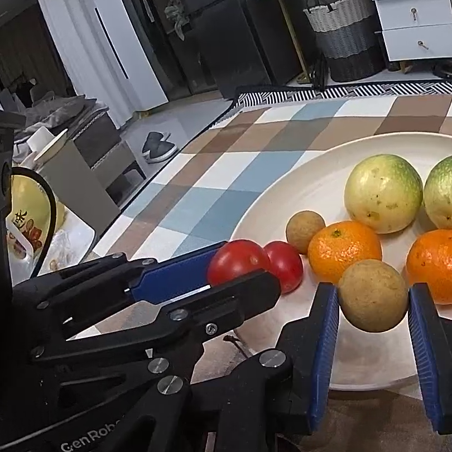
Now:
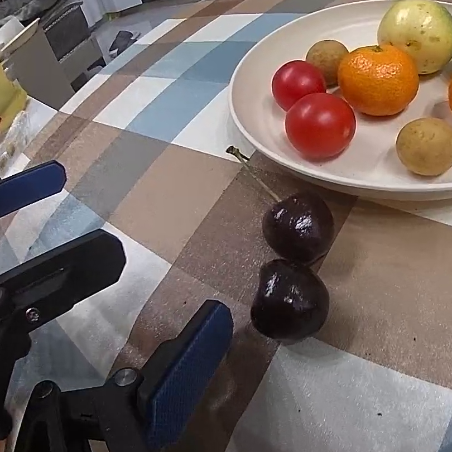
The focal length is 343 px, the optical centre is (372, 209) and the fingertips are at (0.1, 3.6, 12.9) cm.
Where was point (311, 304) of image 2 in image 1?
out of view
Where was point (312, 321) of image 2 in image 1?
out of view
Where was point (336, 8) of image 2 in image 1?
[317, 157]
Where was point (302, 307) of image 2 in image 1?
out of view
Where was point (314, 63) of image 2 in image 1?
[291, 242]
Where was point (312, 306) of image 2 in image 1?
out of view
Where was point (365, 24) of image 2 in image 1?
[344, 170]
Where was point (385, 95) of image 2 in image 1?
[349, 278]
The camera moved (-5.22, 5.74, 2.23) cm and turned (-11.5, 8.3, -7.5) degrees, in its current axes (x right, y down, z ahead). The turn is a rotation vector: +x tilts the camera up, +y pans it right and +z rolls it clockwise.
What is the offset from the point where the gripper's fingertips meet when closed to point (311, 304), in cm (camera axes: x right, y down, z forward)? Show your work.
Match in image 1: out of view, so can't triangulate
Depth by eye ≈ 11.9 cm
Right of the camera = (x − centre x) × depth ÷ focal length = (311 − 372) × 11.9 ÷ 343 = -2.1 cm
Down from the camera = (y − centre y) × depth ÷ focal length = (304 − 209) × 11.9 ÷ 343 = 3.3 cm
Offset = (right, down, depth) − fingertips = (-2.1, 3.3, 11.9) − (0.1, 3.6, 12.9) = (-2.2, -0.3, -1.0) cm
Between the fingers? maybe
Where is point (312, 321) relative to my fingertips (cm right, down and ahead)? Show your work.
Match in image 1: out of view, so can't triangulate
Depth by eye ≈ 11.9 cm
Right of the camera ≈ -2.2 cm
Down from the camera ≈ 4.1 cm
Offset = (right, down, depth) − fingertips = (-2.2, 4.1, 11.9) − (0.1, 3.6, 12.9) = (-2.3, 0.5, -1.0) cm
Between the fingers? maybe
